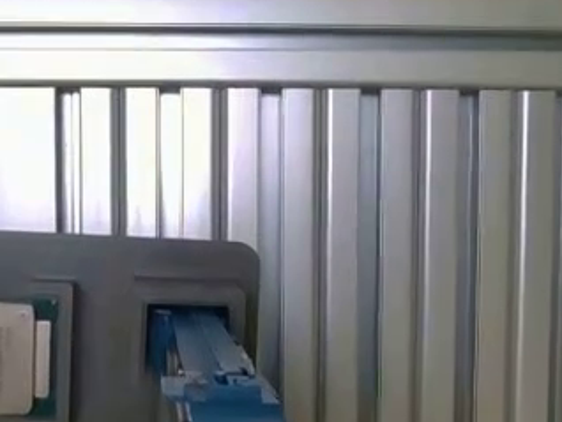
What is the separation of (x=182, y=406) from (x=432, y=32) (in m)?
0.206

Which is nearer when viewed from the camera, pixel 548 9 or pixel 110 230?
pixel 110 230

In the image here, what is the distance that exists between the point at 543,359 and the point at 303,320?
0.330 ft

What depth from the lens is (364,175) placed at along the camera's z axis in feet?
0.936

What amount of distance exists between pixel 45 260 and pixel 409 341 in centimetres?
14.8

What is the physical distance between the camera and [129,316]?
0.853 feet

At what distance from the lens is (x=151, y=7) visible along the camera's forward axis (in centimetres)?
26.9

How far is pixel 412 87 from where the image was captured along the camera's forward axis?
288mm

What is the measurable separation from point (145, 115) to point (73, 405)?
0.381 feet

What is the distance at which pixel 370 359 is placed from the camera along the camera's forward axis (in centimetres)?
28.5

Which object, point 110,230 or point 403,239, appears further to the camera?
point 403,239

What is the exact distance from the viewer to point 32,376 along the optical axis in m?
0.242

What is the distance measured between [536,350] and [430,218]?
70 mm

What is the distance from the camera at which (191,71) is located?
0.892ft

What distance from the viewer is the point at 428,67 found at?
288mm

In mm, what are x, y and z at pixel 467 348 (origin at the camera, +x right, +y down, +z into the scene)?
(75, 56, 291)

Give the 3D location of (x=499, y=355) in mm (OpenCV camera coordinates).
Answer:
(88, 59, 293)

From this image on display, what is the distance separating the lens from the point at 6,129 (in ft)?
0.856

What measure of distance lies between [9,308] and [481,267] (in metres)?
0.186

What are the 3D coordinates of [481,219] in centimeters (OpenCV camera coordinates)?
(8.0, 0.4, 29.3)
